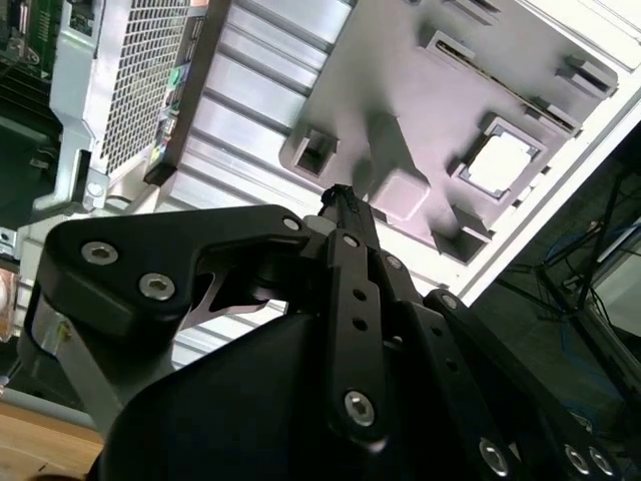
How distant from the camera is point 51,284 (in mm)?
72

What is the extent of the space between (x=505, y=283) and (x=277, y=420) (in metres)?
1.29

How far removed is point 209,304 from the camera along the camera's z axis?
0.337 feet

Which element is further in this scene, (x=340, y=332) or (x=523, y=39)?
(x=523, y=39)

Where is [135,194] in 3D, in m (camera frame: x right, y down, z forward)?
(-0.148, -0.034, 0.319)

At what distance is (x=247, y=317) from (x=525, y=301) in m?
1.34

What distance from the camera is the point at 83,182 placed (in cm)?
23.2

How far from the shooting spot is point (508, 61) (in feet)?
1.04

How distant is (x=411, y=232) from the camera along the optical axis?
1.337 feet

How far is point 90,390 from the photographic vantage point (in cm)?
7.1

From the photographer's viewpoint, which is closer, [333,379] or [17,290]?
[333,379]

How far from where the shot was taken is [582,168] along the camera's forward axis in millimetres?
368

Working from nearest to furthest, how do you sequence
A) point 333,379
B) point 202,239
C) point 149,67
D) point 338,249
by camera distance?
1. point 333,379
2. point 202,239
3. point 338,249
4. point 149,67

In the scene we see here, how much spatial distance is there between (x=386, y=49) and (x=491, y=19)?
79 mm

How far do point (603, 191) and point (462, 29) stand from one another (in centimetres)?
124.3

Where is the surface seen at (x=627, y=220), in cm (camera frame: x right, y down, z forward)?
(101.1, -5.4, 128.6)

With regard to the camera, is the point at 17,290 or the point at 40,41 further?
the point at 17,290

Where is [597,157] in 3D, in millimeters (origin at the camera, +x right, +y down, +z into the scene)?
(256, -73, 361)

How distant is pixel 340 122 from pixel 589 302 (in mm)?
1339

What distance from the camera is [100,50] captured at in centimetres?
18.0

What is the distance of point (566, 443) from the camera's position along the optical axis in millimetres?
82

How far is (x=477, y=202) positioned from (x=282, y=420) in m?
0.36

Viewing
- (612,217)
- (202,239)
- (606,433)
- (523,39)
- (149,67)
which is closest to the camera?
(202,239)
